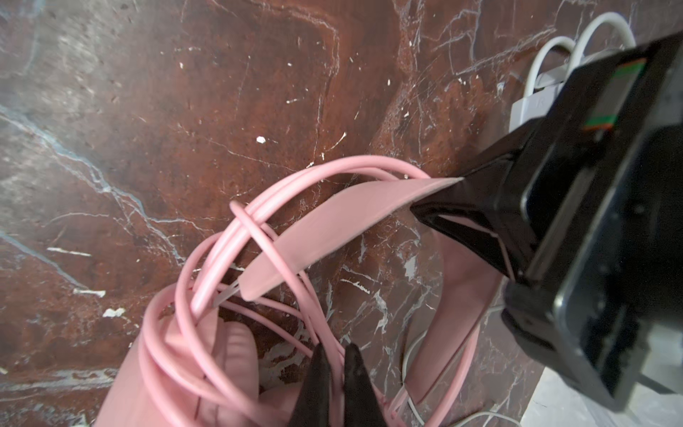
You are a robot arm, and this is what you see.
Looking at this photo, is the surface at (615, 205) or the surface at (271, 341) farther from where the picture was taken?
I think the surface at (271, 341).
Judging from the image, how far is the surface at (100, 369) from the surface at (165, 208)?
Roughly 9.0cm.
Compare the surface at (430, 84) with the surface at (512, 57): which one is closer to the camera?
The surface at (430, 84) is closer.
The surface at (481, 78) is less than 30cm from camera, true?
yep
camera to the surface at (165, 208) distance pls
12.9cm, roughly.
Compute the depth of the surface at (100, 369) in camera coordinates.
I'd estimate 13.1cm.
